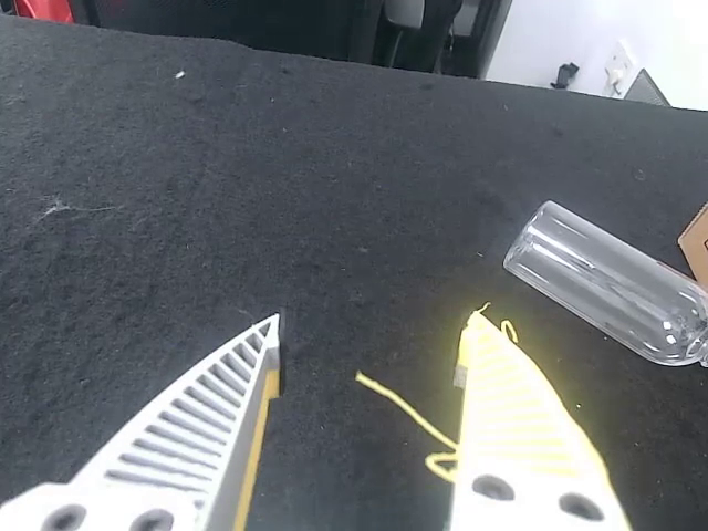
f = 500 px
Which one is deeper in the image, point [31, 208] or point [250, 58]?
Point [250, 58]

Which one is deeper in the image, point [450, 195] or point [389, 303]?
Point [450, 195]

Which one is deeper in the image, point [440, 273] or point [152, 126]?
Point [152, 126]

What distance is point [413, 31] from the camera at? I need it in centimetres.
Around 88.8 centimetres

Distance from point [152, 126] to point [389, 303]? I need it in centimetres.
Around 19.2 centimetres

